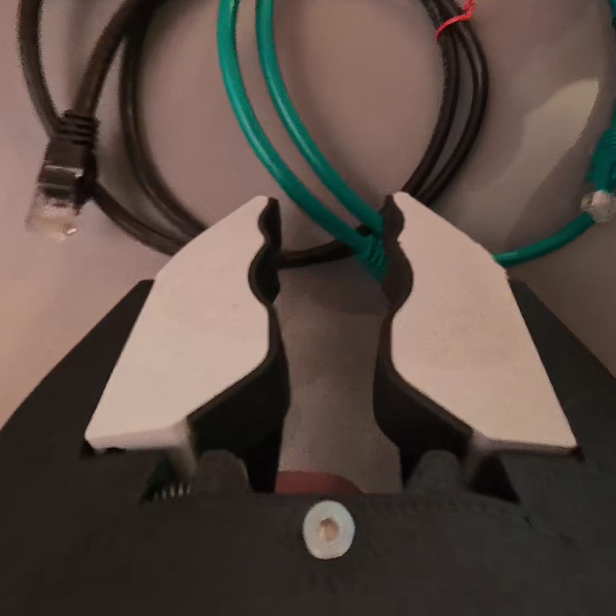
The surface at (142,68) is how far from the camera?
That's 14.7 cm.
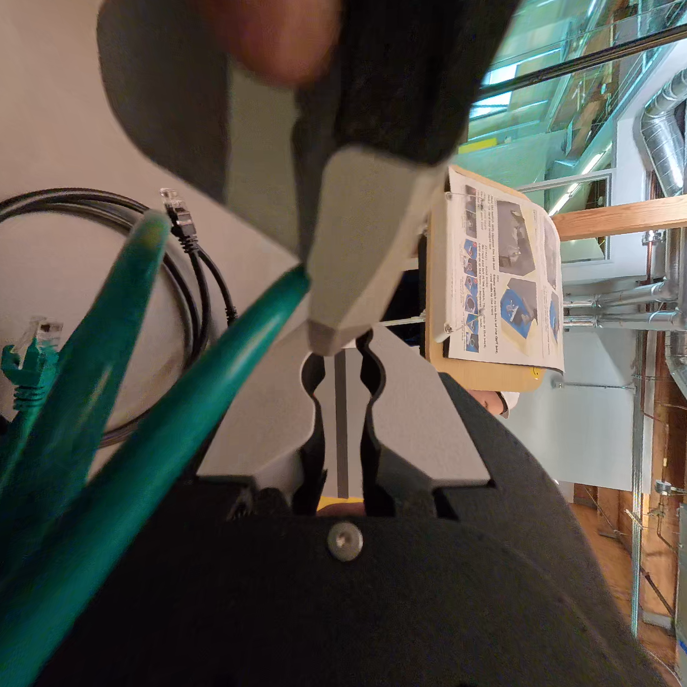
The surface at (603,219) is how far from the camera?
That's 213.8 cm.
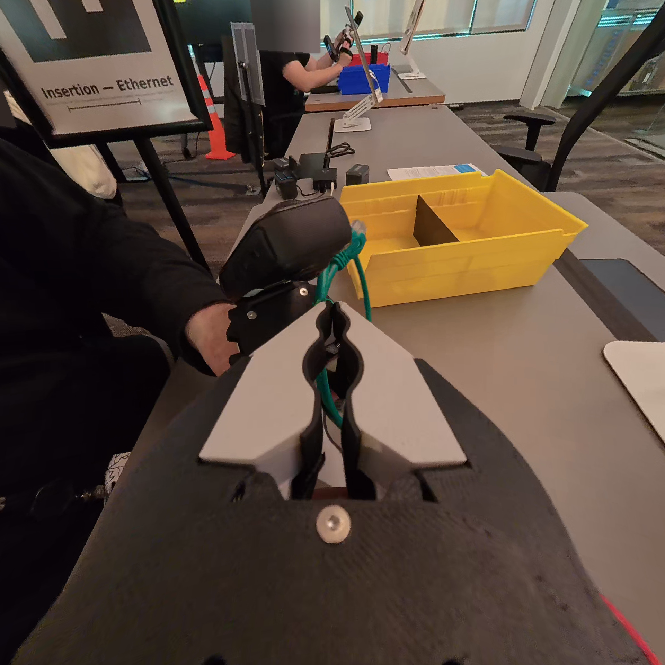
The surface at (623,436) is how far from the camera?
That's 27.9 cm.
